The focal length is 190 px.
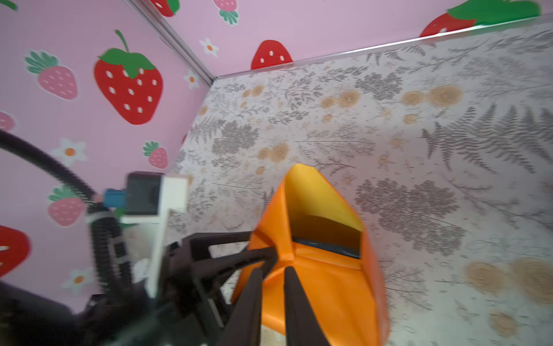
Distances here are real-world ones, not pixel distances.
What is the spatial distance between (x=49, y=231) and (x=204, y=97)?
1.833 feet

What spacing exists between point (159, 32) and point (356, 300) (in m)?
0.78

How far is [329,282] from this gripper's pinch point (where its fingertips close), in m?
0.09

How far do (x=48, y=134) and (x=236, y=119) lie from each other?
42.4cm

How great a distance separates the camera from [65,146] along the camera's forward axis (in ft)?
1.52

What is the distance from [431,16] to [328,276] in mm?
466

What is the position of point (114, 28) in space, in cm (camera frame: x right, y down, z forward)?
(-42.0, -34.7, 51.1)

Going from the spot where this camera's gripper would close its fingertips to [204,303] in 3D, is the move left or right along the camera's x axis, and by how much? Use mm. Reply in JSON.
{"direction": "left", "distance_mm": 55}

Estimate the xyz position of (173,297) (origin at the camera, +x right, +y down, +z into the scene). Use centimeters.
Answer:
(-7.4, 8.8, 14.4)

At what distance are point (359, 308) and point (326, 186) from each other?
9.4 cm

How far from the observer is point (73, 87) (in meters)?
0.46

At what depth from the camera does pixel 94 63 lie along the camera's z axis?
488mm

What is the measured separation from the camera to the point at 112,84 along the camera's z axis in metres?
0.52

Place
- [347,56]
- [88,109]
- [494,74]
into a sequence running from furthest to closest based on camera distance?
[88,109]
[347,56]
[494,74]

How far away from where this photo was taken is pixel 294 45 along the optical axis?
19.90 inches

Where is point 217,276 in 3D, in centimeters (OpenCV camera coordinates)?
(-4.5, 8.1, 15.8)

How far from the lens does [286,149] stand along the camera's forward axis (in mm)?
418

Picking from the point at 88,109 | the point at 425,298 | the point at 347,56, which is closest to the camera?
the point at 425,298

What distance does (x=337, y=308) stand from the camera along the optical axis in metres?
0.16

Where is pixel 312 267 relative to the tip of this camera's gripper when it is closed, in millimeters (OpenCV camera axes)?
(34, 31, 77)

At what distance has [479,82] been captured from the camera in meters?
0.29

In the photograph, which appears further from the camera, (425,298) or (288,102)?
(288,102)

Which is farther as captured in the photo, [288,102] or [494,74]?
[288,102]

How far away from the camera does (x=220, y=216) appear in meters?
0.43

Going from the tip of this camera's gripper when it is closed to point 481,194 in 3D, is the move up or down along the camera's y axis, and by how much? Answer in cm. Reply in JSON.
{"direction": "up", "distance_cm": 2.1}

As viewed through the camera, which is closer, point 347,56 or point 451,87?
point 451,87

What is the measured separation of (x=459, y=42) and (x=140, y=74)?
0.75 metres
